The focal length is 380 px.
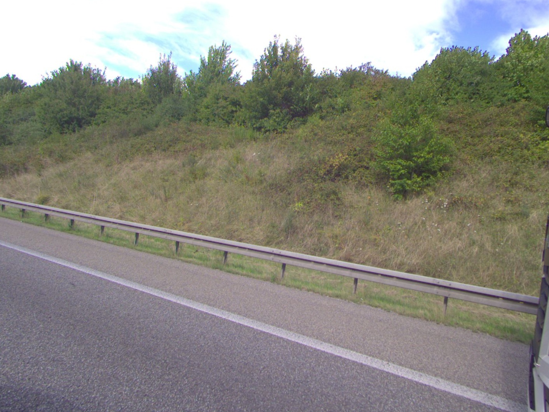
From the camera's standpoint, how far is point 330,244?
12803mm

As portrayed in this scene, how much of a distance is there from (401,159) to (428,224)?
3.08 metres

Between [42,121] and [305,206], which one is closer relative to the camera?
[305,206]

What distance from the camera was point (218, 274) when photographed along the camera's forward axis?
916 cm

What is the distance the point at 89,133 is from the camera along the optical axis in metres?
35.0

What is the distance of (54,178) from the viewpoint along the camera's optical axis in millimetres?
26947

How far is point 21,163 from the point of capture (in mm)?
29450

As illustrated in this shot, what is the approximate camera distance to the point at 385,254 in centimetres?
1186

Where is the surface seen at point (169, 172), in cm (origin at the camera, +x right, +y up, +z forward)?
(-619, 188, 2337)

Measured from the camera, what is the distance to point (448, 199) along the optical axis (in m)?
13.4

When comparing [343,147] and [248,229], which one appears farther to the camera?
[343,147]

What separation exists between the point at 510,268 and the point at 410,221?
3.19 meters

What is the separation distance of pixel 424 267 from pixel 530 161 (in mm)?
8284

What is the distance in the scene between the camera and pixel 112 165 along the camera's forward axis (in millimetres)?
27458

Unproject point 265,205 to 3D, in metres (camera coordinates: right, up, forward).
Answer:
(-0.35, 0.02, 17.16)

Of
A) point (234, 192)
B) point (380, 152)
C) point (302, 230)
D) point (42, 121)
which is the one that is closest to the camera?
point (302, 230)

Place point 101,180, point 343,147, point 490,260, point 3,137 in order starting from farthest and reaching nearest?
1. point 3,137
2. point 101,180
3. point 343,147
4. point 490,260

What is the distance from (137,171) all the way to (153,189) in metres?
5.71

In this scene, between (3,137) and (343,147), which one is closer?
(343,147)

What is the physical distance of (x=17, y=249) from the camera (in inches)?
363

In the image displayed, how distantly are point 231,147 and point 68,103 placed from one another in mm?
23509

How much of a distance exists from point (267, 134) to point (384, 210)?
13.6 m

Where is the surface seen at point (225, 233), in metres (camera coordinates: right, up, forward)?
(-1.89, -1.06, 15.22)
